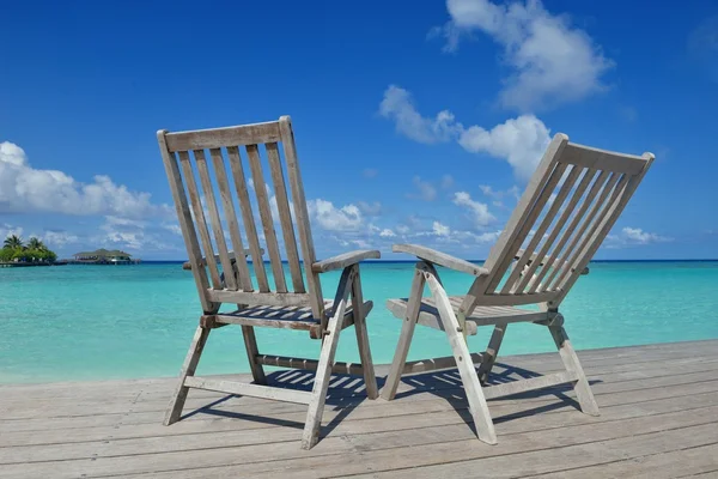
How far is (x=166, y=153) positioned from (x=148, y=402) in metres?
1.36

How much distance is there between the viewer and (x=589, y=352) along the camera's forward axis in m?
4.01

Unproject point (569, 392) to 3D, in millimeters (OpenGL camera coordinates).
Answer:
(1239, -900, -2781)

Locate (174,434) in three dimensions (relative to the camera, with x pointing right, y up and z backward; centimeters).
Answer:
(-82, -86, -209)

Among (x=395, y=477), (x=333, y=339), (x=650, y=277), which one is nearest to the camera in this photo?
(x=395, y=477)

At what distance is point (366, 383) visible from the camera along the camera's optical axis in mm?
2598

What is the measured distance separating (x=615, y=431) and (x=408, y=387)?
44.2 inches

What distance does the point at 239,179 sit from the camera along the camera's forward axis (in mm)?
2035

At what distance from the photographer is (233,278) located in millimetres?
2285

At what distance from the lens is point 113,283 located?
20.8 meters

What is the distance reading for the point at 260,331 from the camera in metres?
7.23

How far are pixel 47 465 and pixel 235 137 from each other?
1.44 meters

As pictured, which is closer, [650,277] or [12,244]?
[650,277]

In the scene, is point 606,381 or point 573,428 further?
point 606,381

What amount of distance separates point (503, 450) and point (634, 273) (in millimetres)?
34500

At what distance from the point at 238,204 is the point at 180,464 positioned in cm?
105

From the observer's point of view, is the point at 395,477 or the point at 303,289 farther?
the point at 303,289

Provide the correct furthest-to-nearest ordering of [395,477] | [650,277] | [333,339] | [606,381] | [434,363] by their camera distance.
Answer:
[650,277] > [606,381] > [434,363] > [333,339] > [395,477]

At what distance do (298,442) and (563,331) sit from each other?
1.49 m

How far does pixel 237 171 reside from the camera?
2.03 m

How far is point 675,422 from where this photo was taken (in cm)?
229

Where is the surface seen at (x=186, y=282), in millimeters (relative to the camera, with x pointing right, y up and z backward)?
(-8097, -1989, -22078)

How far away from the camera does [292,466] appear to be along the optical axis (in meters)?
1.74
